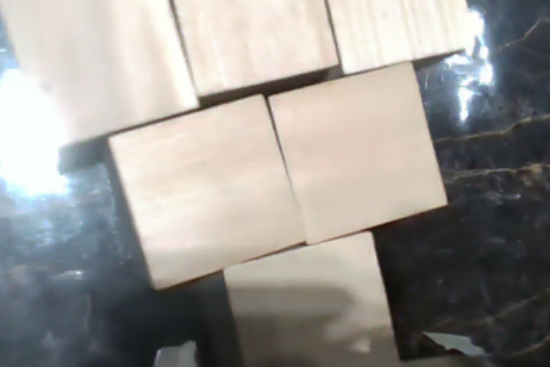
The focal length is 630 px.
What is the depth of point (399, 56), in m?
0.25
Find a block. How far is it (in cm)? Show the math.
Pixel: (209, 198)
Endpoints: (132, 214), (284, 169)
Apparent span = sqrt((284 - 132)**2 + (214 - 169)**2) = 159 px
Actual span ~ 5.9 cm
Distance = focal length * actual span / apparent span = 630 * 5.9 / 159 = 23.4 cm
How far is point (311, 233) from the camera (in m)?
0.24
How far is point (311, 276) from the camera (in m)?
0.24
